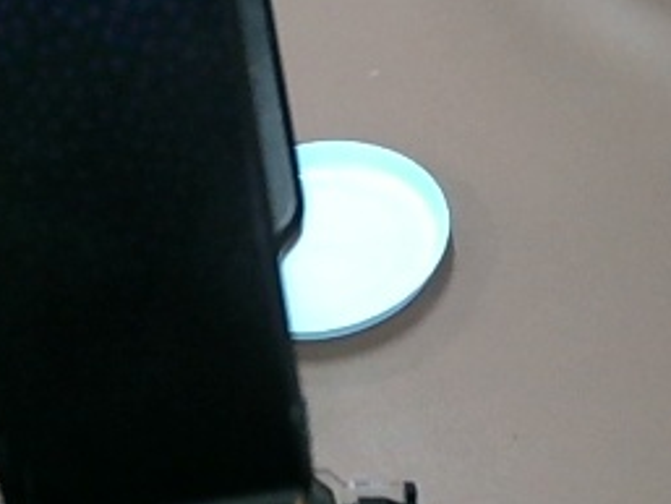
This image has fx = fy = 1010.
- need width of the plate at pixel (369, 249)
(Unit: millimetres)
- It's about 105 millimetres across.
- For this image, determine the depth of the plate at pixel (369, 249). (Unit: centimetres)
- Roughly 70.4 centimetres.
